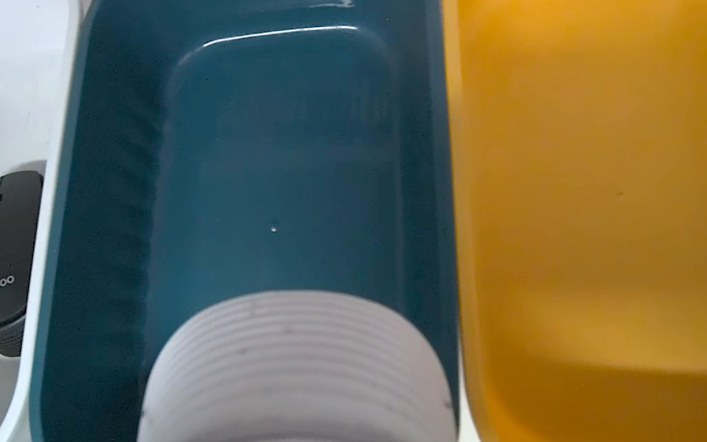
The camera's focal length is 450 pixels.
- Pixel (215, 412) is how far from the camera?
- The z-distance from the camera to pixel (215, 412) is 6.8 centimeters.
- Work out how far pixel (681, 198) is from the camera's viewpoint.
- The scene depth at pixel (681, 198) is 23.0 centimeters.
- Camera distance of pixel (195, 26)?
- The distance from the camera to pixel (195, 26) is 24.7 centimeters.
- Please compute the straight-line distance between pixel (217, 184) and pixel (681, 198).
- The direct distance between pixel (217, 184) and pixel (681, 198) works out to 22.6 centimeters.
